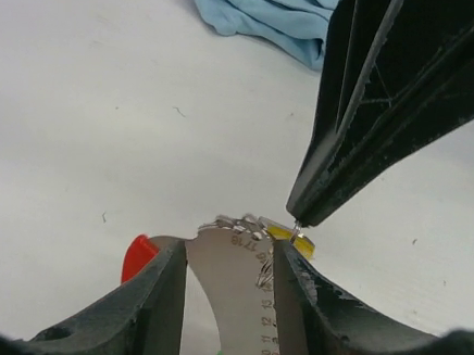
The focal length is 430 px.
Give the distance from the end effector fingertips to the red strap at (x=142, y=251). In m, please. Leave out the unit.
0.057
